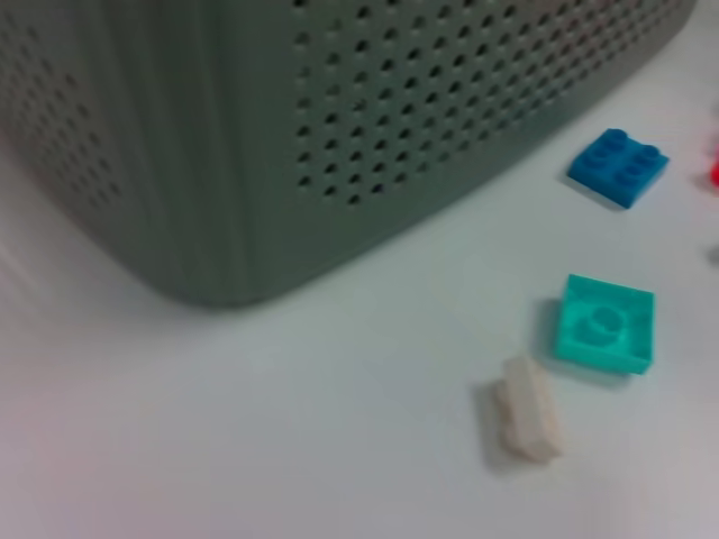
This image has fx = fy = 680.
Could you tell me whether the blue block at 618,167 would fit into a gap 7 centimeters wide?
yes
